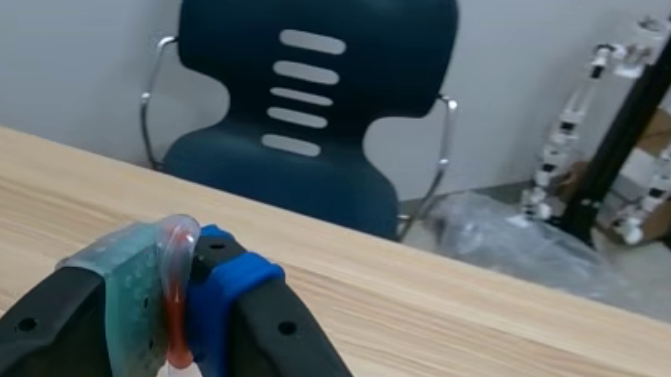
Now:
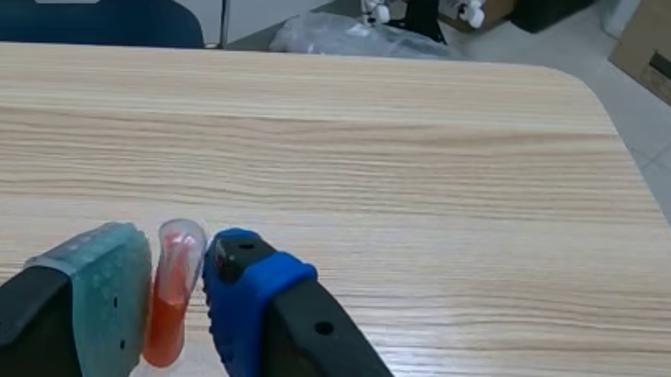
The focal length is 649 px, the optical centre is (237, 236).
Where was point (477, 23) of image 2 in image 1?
[631, 241]
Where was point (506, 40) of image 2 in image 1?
[656, 259]
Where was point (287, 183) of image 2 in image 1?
out of view
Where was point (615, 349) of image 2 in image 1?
out of view
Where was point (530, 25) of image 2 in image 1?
out of view
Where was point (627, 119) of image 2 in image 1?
out of view
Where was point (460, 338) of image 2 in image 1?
out of view
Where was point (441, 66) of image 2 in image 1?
[665, 329]
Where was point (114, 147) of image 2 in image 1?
[412, 333]
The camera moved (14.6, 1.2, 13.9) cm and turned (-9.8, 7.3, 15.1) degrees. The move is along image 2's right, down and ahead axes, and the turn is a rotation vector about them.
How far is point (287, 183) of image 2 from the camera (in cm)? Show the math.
Match in image 1: out of view, so can't triangulate
Estimated depth ≈ 35.8 cm
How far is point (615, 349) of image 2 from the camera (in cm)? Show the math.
Match in image 1: out of view, so can't triangulate
Estimated depth ≈ 29.0 cm
